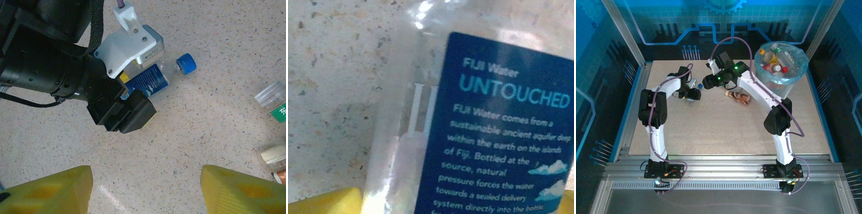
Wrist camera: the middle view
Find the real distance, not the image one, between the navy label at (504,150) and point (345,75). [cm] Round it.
approx. 7 centimeters

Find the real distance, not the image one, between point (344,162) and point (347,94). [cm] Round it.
approx. 3 centimeters

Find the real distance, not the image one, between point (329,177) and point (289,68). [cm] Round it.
approx. 5 centimeters

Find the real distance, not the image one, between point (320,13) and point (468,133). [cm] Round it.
approx. 8 centimeters

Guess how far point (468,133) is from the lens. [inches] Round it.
approx. 2 inches

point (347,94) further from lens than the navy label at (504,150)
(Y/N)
Y

